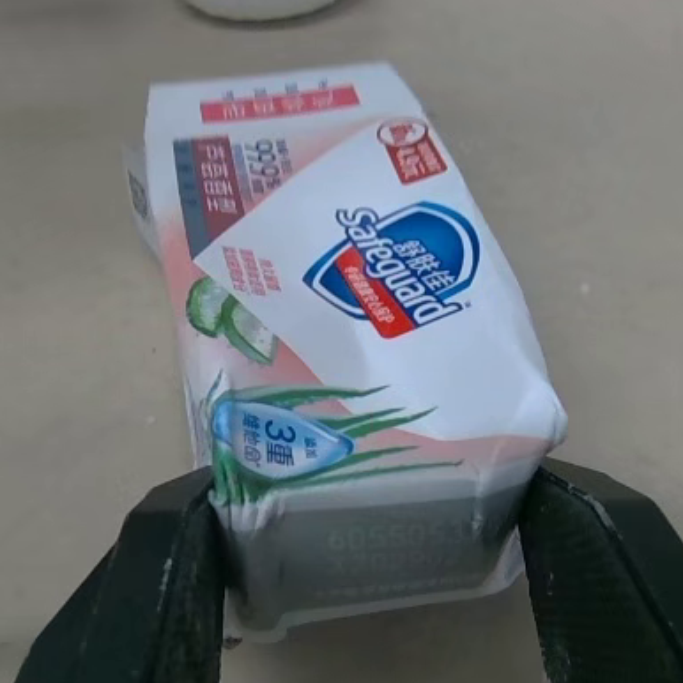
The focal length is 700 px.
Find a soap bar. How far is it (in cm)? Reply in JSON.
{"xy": [374, 407], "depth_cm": 9.3}
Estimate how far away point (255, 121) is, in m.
0.149
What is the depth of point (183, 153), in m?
0.144
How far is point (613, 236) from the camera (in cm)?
16.6
